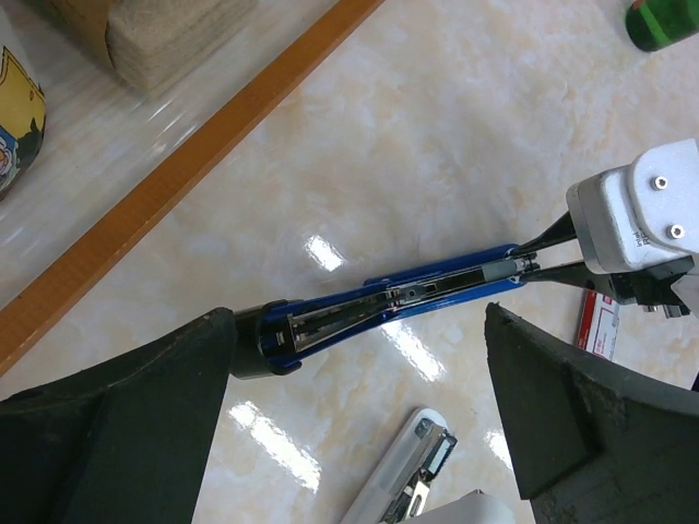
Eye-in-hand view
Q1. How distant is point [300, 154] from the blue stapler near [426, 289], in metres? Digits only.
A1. 0.126

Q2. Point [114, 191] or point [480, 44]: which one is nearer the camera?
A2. point [114, 191]

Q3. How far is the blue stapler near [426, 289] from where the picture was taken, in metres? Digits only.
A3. 0.288

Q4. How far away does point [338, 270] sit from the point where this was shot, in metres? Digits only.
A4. 0.293

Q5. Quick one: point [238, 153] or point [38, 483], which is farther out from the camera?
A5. point [238, 153]

